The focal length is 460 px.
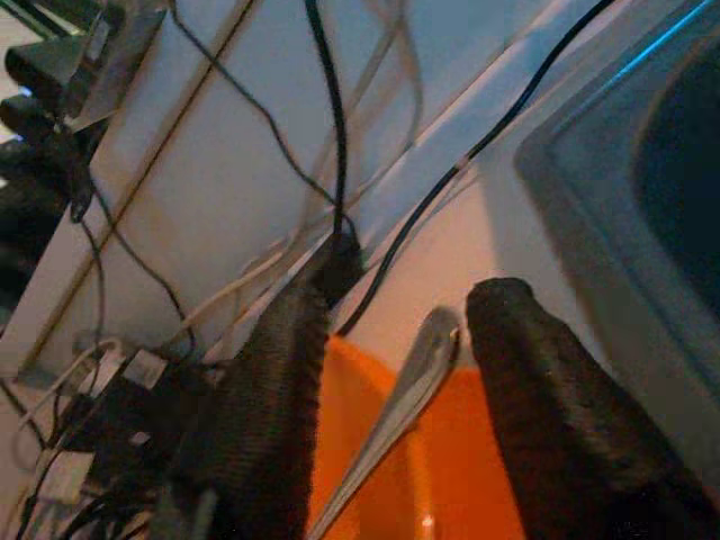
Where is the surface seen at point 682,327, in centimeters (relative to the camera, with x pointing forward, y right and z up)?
(14.3, 10.2, -1.8)

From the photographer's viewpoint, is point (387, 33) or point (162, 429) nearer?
point (387, 33)

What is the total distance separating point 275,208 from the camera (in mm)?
401

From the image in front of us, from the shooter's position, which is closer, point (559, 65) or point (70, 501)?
point (559, 65)

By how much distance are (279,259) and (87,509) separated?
25.2 centimetres

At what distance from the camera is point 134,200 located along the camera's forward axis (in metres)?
0.407

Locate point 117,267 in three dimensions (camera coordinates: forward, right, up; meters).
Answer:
(0.463, -0.252, 0.004)

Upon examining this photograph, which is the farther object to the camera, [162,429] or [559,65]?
[162,429]

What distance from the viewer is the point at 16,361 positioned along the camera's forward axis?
55.8cm

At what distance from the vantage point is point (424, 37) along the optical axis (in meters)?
0.318

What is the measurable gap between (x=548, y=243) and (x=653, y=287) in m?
0.062

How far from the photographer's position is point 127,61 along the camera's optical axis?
31.6 cm

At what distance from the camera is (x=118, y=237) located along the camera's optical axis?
0.432 meters

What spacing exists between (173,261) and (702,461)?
43.6cm

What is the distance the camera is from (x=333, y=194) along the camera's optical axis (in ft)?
1.250

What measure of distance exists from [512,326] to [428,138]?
0.303 meters

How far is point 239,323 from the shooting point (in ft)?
1.601
